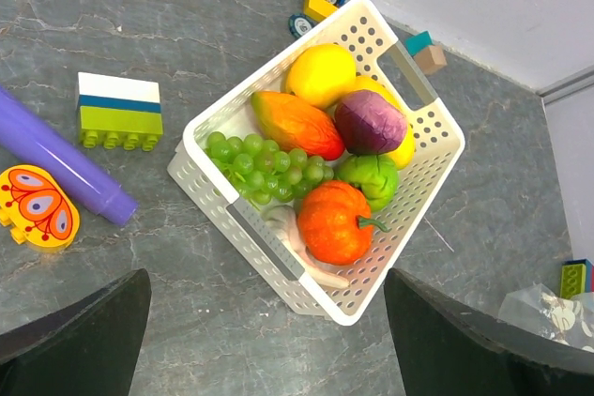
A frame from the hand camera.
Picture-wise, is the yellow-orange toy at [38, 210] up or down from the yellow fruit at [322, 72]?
Down
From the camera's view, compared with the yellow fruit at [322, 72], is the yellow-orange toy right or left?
Left
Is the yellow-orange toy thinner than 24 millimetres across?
No
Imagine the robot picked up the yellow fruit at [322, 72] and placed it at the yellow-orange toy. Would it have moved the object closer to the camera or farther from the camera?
Closer
